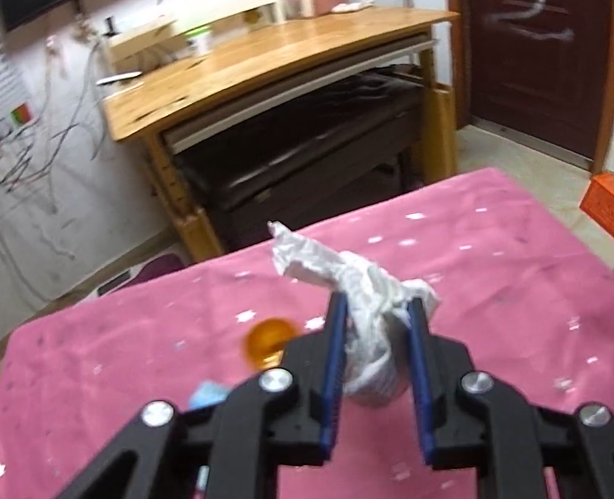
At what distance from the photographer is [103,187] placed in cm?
140.3

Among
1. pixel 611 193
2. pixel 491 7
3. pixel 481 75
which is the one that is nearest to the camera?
pixel 611 193

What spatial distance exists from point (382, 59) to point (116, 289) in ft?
4.248

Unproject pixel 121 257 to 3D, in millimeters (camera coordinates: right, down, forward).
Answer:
(-837, 47, 1593)

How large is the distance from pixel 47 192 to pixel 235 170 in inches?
33.85

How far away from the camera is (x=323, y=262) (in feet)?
0.485

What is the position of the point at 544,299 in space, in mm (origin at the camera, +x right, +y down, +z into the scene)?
(168, 39, 240)

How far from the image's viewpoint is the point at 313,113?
123.8 cm

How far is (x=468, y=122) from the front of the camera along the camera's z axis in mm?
1926

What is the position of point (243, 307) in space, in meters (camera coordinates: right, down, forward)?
(-0.052, 0.047, 0.309)

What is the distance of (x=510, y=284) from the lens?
0.847 feet

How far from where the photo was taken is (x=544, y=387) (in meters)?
0.195

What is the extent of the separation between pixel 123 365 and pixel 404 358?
0.884 ft

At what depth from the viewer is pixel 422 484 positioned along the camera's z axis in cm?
17.8

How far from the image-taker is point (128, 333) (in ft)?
1.034

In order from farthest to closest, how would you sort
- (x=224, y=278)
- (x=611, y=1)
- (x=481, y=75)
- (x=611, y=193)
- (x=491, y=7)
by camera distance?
(x=481, y=75) > (x=491, y=7) > (x=611, y=1) > (x=224, y=278) > (x=611, y=193)

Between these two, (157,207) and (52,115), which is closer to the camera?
(52,115)

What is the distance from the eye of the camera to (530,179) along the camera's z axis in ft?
4.868

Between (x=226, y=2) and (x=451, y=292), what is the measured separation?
148.0 centimetres

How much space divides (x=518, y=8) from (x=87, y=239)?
2.133 m

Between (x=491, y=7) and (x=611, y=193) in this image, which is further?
(x=491, y=7)

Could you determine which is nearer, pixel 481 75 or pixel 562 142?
pixel 562 142

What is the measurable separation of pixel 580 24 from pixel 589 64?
0.575ft
